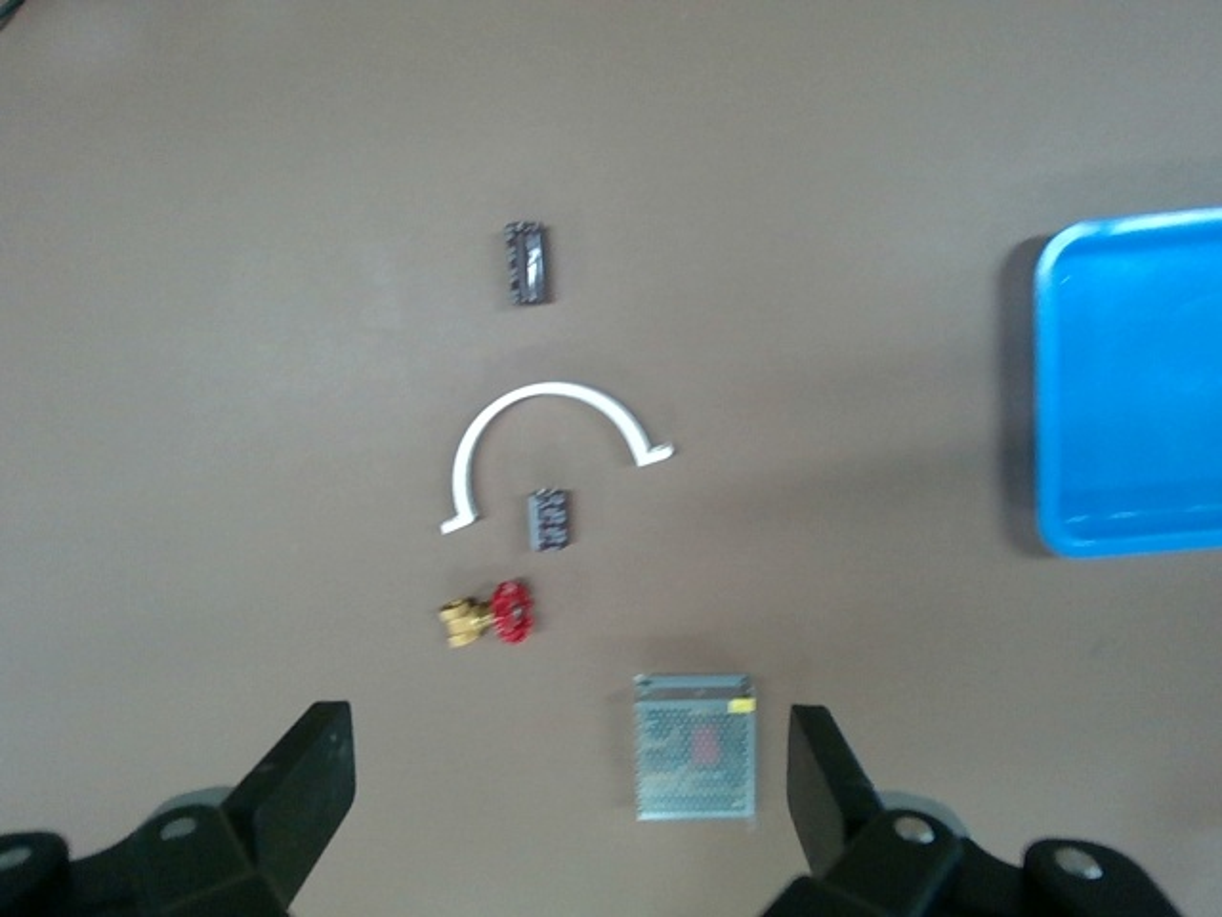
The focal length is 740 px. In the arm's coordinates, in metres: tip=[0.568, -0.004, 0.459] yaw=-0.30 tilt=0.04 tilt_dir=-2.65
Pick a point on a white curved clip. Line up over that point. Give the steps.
White curved clip: pixel (631, 428)
Spot straight below the gripper: (621, 476)
Gap right in the image ≈ 0.010 m
Gap up in the image ≈ 0.042 m
Image right, in the arm's axes = (cos(yaw), sin(yaw)) = (cos(-0.30), sin(-0.30)) = (0.955, -0.296)
Image up, in the arm's axes = (-sin(yaw), cos(yaw)) = (0.296, 0.955)
Move = gap right * image right + gap up * image up = 0.010 * (0.955, -0.296) + 0.042 * (0.296, 0.955) = (0.022, 0.037) m
Target = tip + move = (0.568, -0.004) + (0.022, 0.037) = (0.590, 0.033) m
Length of the move = sqrt(0.022^2 + 0.037^2) = 0.043 m
Lined up before moving (within 0.02 m)? 0.043 >= 0.02, so no
